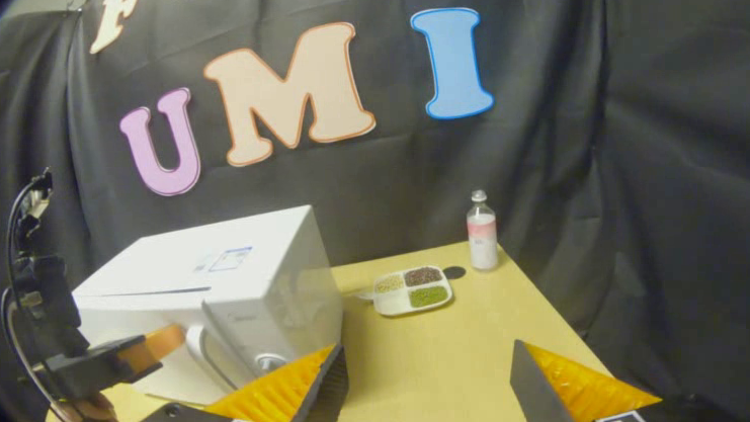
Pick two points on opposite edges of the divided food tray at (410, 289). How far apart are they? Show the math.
Actual span ~ 16.0 cm
Opposite edges: (372, 299), (448, 282)
Apparent span = sqrt((448 - 372)**2 + (299 - 282)**2) = 78 px
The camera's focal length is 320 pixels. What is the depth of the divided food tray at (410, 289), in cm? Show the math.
Distance from the camera = focal length * actual span / apparent span = 320 * 16.0 / 78 = 65.6 cm
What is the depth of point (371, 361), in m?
0.475
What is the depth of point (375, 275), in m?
0.748
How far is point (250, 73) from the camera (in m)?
0.590
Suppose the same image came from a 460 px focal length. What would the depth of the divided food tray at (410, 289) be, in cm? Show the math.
Distance from the camera = focal length * actual span / apparent span = 460 * 16.0 / 78 = 94.4 cm
